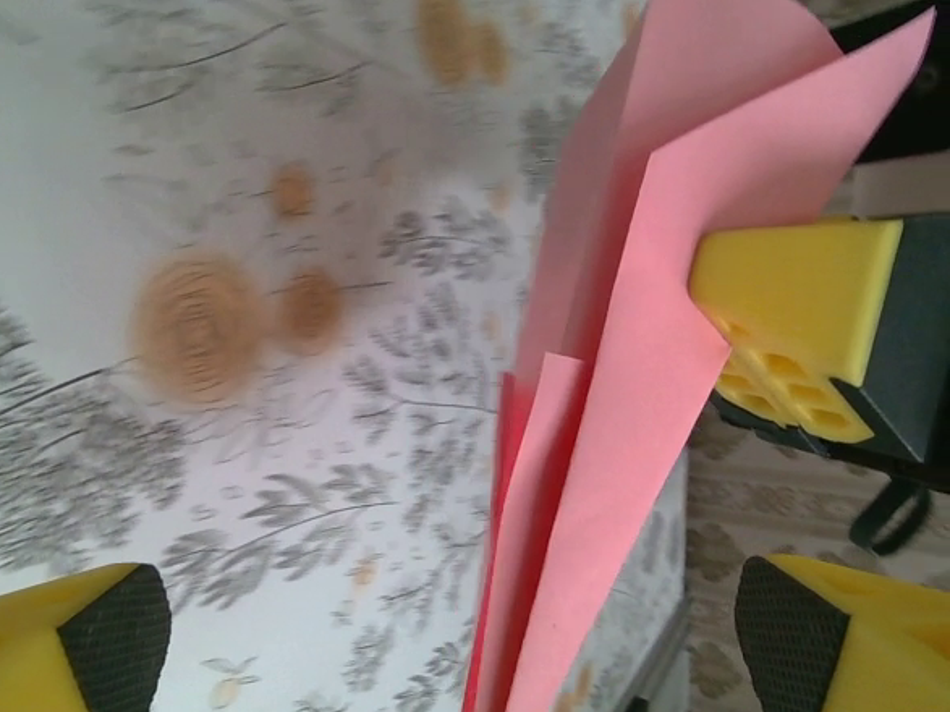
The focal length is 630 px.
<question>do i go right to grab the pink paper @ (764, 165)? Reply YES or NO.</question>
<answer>YES</answer>
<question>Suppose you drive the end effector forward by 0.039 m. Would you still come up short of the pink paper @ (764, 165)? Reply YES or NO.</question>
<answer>YES</answer>
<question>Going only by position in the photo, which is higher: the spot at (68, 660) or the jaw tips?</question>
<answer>the jaw tips</answer>
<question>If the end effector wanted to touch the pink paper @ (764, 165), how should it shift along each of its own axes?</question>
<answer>right 0.070 m / up 0.050 m / forward 0.073 m</answer>
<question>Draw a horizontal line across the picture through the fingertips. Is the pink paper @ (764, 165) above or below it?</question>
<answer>above</answer>
